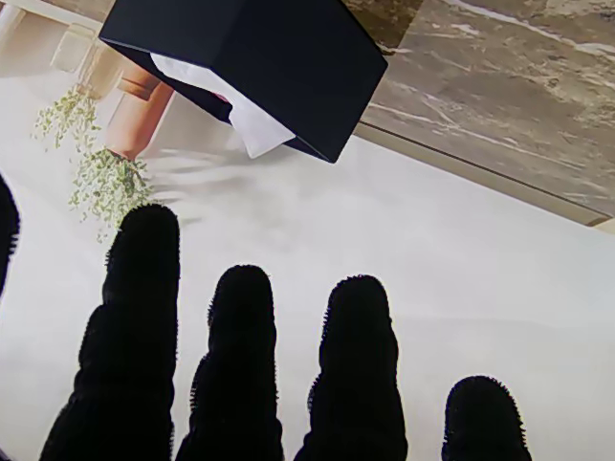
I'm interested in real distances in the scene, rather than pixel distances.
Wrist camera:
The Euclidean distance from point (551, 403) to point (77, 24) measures 77.2 cm.
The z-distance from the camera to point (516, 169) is 47.1 cm.
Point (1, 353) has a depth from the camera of 73.6 cm.
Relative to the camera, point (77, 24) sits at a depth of 74.9 cm.
